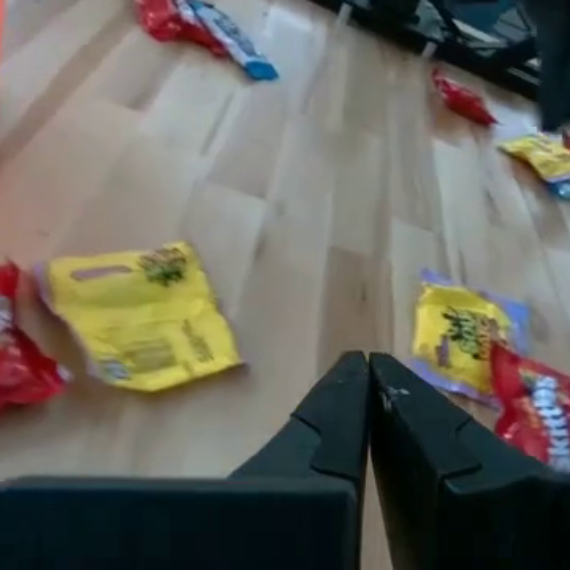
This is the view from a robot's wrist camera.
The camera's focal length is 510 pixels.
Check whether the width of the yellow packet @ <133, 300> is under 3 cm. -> Nope
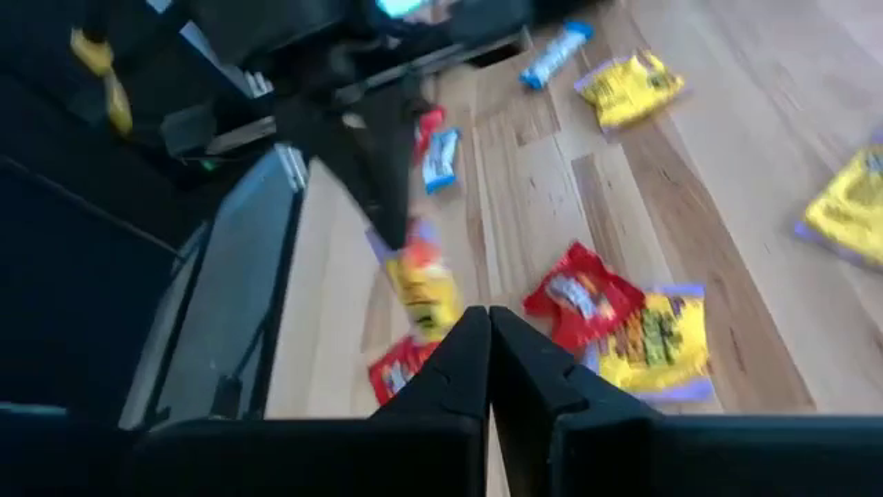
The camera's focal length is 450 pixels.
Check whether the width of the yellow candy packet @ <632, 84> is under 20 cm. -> Yep
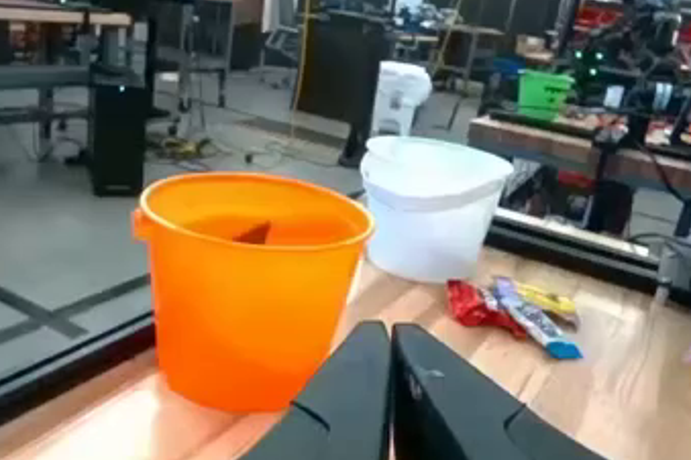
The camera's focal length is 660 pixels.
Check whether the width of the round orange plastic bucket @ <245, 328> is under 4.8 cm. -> Nope
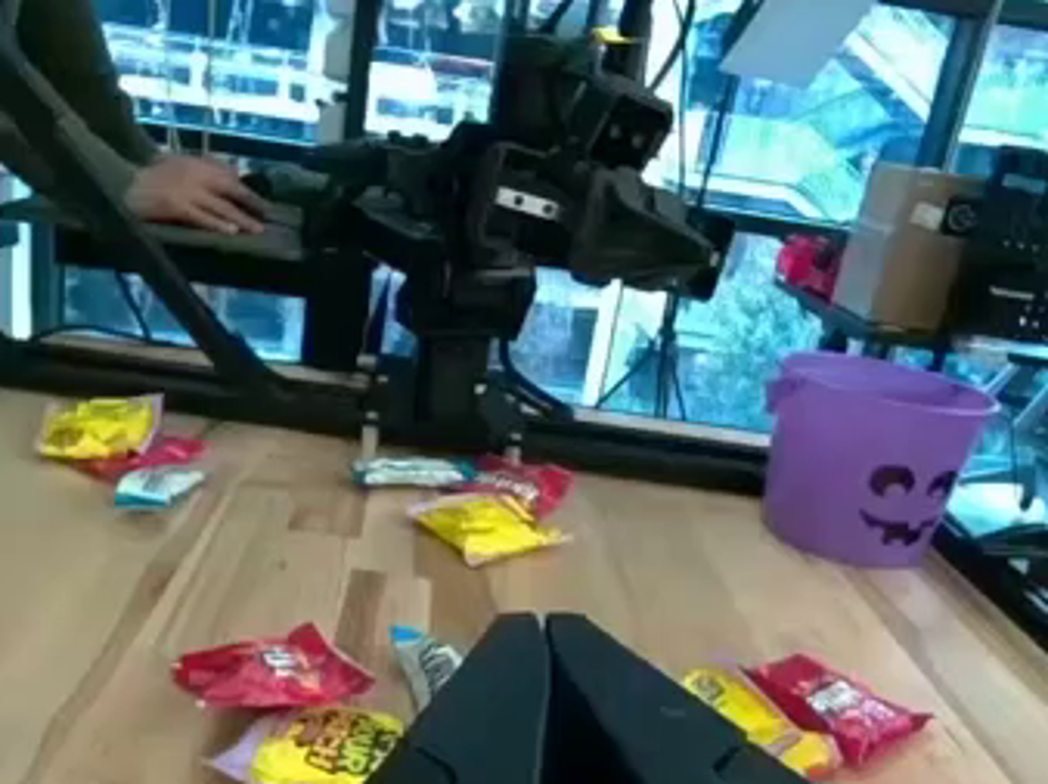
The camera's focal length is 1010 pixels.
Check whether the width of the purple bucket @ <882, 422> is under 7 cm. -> Nope
